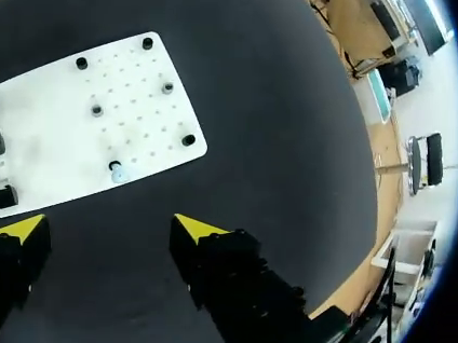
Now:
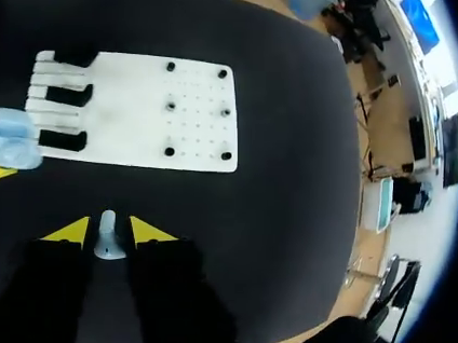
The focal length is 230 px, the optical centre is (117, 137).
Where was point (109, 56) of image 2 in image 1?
[11, 83]
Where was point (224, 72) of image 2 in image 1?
[148, 41]
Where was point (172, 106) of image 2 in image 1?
[98, 109]
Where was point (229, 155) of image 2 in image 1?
[192, 138]
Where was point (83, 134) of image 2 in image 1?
[8, 187]
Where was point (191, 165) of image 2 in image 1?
[150, 168]
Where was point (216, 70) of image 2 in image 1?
[138, 42]
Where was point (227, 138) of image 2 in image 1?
[181, 117]
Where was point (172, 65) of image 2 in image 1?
[82, 61]
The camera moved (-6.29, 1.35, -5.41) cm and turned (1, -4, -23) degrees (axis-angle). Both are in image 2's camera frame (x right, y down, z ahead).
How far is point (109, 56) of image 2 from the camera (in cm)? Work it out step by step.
In image 1: (11, 83)
Lens distortion: too large to triangulate
Estimated depth ≈ 31.5 cm
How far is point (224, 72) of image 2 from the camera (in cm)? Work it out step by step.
In image 1: (148, 41)
Lens distortion: too large to triangulate
Estimated depth ≈ 29.6 cm
